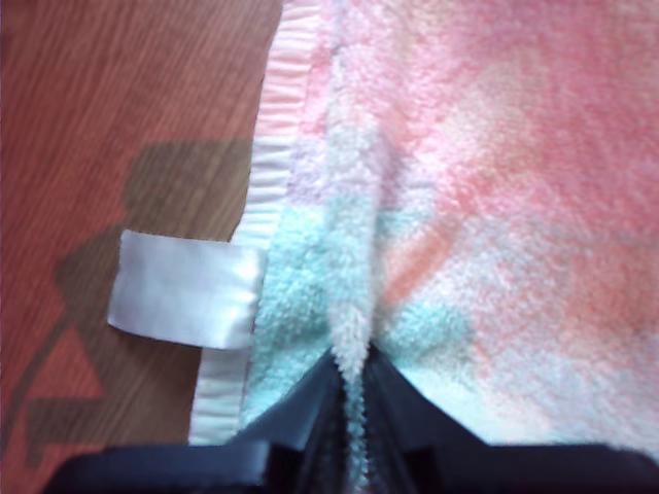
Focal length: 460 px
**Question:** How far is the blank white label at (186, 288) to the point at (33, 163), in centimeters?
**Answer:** 7.0cm

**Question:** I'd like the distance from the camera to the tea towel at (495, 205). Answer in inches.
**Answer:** 5.2in

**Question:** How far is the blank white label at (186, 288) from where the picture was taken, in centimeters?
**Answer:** 12.9cm

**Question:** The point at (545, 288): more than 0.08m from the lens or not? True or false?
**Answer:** true

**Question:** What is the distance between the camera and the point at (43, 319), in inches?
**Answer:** 5.6in

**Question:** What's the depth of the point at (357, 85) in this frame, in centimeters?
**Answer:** 13.8cm

